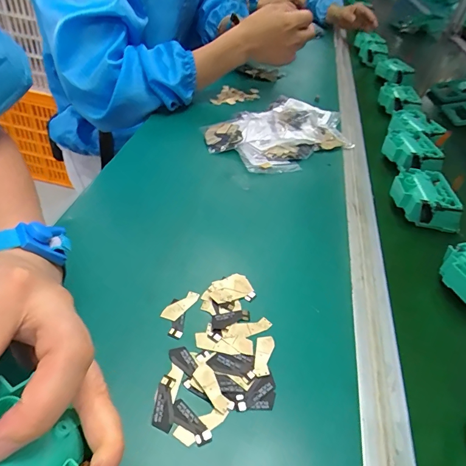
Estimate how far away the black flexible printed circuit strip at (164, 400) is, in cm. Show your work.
Opposite edges: (168, 376), (161, 430)
Real size ≈ 3.9 cm
Apparent size = √((168 − 161)² + (430 − 376)²) = 54 px
Focal length ≈ 360 px
Distance = focal length × real size ÷ apparent size = 360 × 3.9 ÷ 54 = 26.0 cm
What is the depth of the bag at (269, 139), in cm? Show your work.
Opposite edges: (215, 153), (326, 110)
Real size ≈ 18.9 cm
Apparent size = √((326 − 215)² + (153 − 110)²) = 119 px
Distance = focal length × real size ÷ apparent size = 360 × 18.9 ÷ 119 = 57.2 cm
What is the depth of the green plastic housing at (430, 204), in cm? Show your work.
Opposite edges: (392, 200), (460, 200)
Real size ≈ 8.4 cm
Apparent size = 460 − 392 = 68 px
Distance = focal length × real size ÷ apparent size = 360 × 8.4 ÷ 68 = 44.5 cm
